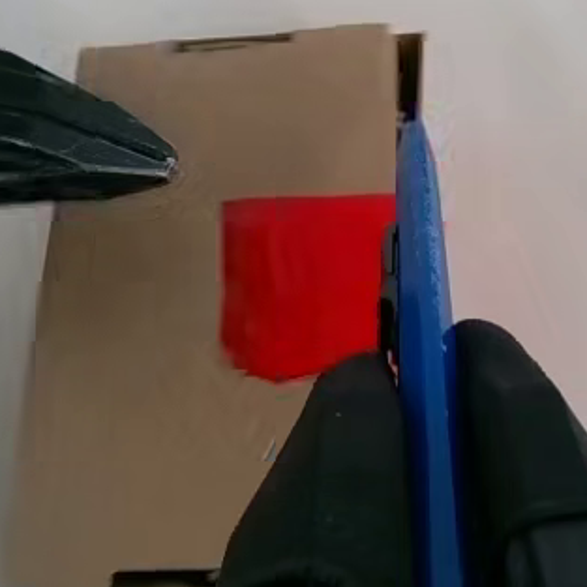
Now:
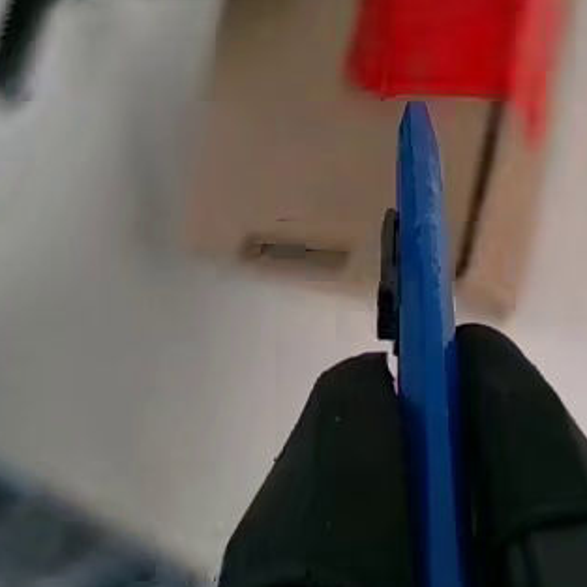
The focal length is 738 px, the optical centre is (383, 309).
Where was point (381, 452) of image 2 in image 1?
on the gripper
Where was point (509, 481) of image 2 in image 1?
on the gripper
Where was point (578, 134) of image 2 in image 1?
hidden
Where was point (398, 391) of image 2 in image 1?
on the gripper
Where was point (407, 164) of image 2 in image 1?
on the gripper
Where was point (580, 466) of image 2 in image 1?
on the gripper
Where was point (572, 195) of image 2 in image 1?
hidden
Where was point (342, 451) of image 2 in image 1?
on the gripper
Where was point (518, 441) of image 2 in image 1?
on the gripper
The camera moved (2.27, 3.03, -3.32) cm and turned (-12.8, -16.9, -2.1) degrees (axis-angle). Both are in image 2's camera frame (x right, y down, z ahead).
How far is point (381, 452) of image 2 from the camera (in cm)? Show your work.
Match in image 1: it moves with the camera, so can't triangulate
Depth ~ 6.8 cm
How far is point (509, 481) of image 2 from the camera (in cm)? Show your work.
Match in image 1: it moves with the camera, so can't triangulate
Depth ~ 6.3 cm
